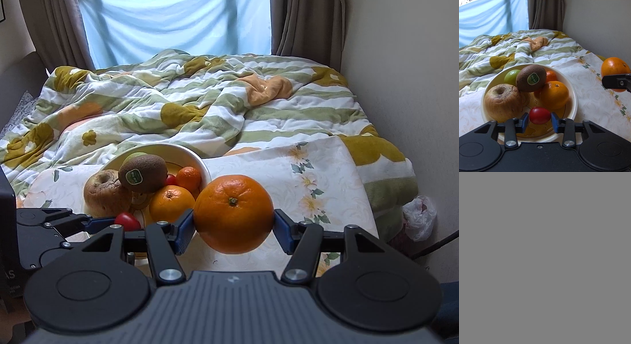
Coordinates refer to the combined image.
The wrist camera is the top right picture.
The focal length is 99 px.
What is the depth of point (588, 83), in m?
0.258
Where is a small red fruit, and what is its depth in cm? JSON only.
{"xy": [540, 115], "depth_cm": 13.4}
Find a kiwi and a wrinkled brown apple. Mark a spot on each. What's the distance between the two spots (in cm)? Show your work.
Kiwi: at (531, 77), depth ≈ 15.5 cm
Wrinkled brown apple: at (503, 100), depth ≈ 14.0 cm
Difference in the image plane ≈ 5.5 cm
Depth difference = 15.5 - 14.0 = 1.5 cm
Straight-line distance = √(difference in the image plane² + depth difference²) = √(5.5² + 1.5²) = 5.7 cm
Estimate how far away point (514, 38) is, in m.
0.791
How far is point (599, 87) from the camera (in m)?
0.249
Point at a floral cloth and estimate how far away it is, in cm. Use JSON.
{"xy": [593, 92], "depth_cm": 23.7}
